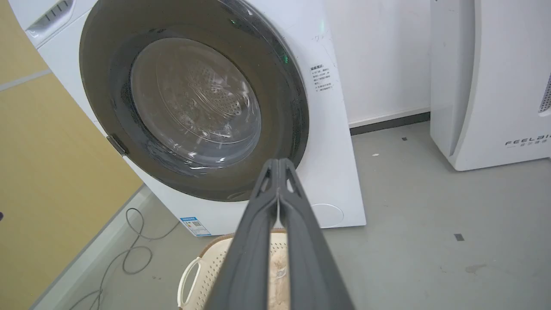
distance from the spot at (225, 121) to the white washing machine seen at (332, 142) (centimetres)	25
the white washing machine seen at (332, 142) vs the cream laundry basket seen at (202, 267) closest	white washing machine
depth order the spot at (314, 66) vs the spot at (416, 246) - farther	spot at (416, 246)
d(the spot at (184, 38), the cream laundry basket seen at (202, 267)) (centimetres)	53
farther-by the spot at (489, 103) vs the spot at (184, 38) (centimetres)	12
